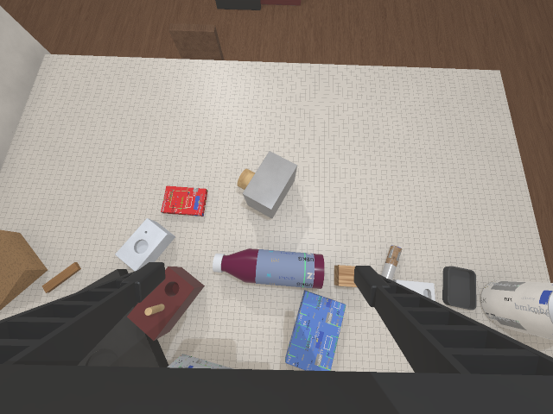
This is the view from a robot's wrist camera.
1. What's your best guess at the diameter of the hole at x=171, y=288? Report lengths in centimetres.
2 cm
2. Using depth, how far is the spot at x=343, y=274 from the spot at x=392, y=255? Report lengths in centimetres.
10 cm
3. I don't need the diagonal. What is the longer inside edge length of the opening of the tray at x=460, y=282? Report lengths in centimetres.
6 cm
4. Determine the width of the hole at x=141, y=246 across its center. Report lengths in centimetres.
2 cm
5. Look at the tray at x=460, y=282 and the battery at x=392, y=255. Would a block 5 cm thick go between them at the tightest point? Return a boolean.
true
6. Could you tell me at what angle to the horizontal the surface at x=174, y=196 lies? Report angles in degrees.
0 degrees
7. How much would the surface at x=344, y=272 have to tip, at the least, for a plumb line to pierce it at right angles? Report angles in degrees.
0 degrees
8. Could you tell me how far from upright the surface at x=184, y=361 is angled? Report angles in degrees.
0 degrees
